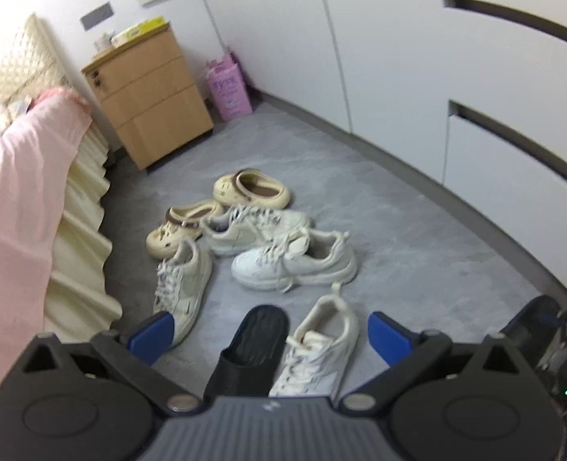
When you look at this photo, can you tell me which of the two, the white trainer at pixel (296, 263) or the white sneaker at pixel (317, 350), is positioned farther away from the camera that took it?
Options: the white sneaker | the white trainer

the white trainer

